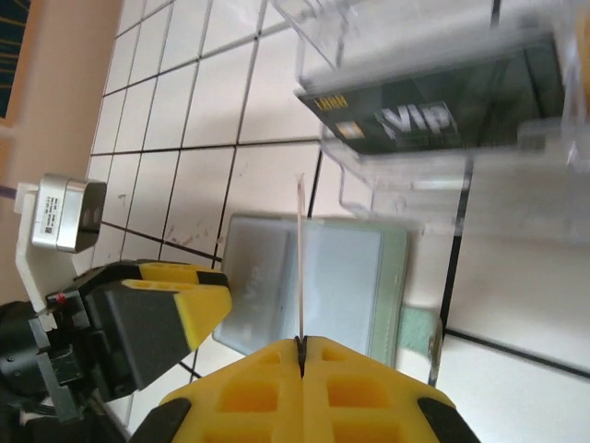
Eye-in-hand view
<question>Out of the spot at pixel (352, 168) and the spot at pixel (60, 350), which is closer in?</question>
<answer>The spot at pixel (60, 350).</answer>
<question>Is the dark VIP card at pixel (416, 120) or the card holder at pixel (341, 277) the nearer one?</question>
<answer>The dark VIP card.</answer>
<question>What is the direct line distance between the dark VIP card at pixel (416, 120) and the card holder at pixel (341, 277)?</question>
<answer>Approx. 10.2 cm.</answer>
<question>Compute the depth of the spot at pixel (200, 240) in camera coordinates.</question>
<answer>Approx. 33.4 cm.</answer>
<question>What's the distance between the spot at pixel (335, 298) and the spot at pixel (352, 168)?</question>
<answer>Approx. 8.1 cm.</answer>
<question>Which is the more faraway one, the spot at pixel (335, 298) or the spot at pixel (582, 237)?</question>
<answer>The spot at pixel (335, 298).</answer>
<question>In the actual world, the spot at pixel (204, 64) is how far from the spot at pixel (200, 240)?</question>
<answer>Approx. 18.8 cm.</answer>
<question>What is the depth value of the spot at pixel (204, 64)?</question>
<answer>Approx. 38.0 cm.</answer>
